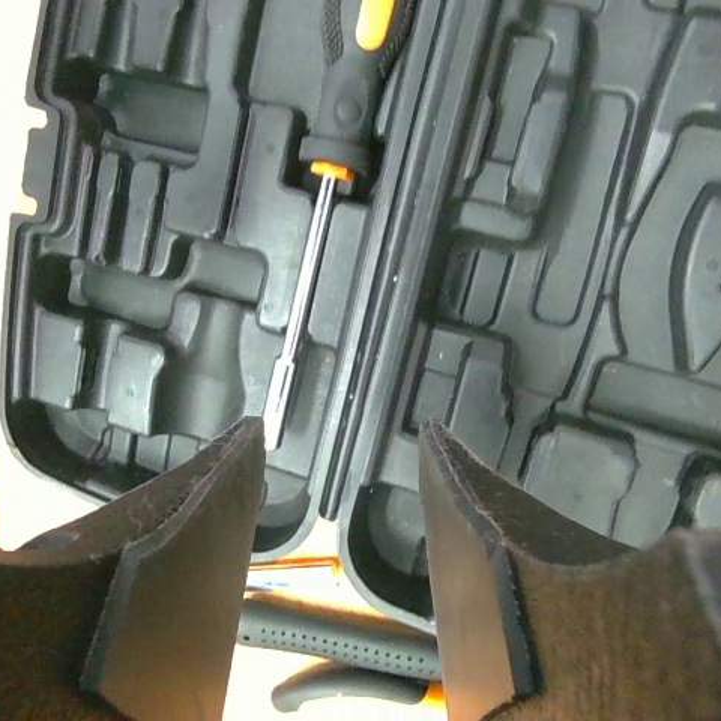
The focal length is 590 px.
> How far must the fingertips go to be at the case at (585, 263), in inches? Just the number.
4.3
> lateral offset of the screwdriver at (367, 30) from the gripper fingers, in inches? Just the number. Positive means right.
0.3
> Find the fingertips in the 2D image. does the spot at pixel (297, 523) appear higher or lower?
lower
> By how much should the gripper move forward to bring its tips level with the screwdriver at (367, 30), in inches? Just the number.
4.6
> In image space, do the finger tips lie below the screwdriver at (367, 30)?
yes
